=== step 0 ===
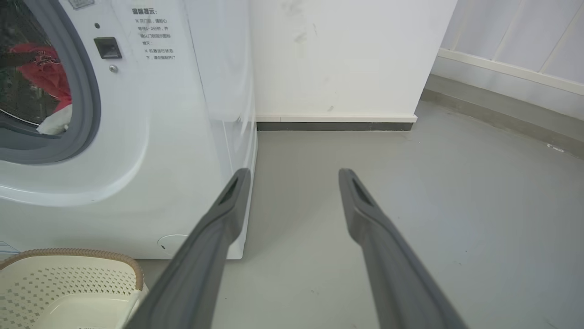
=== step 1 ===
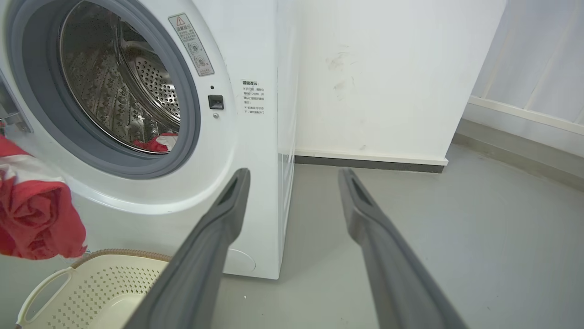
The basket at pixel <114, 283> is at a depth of 527 millimeters.
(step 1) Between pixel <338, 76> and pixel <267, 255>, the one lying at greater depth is pixel <338, 76>.
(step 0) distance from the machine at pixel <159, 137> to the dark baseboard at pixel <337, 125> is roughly 785 millimeters
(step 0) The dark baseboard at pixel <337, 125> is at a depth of 973 millimeters.
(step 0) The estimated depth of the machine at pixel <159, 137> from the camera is 295 millimeters.
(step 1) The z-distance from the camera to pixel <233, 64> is 302 millimeters.
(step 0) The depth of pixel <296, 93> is 887 millimeters.
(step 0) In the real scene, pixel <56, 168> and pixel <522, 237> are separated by 1077 millimeters, point to point.
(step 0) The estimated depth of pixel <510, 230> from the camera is 609 millimeters.
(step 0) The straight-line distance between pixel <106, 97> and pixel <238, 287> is 446 millimeters.
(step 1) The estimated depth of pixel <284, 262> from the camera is 650 millimeters.
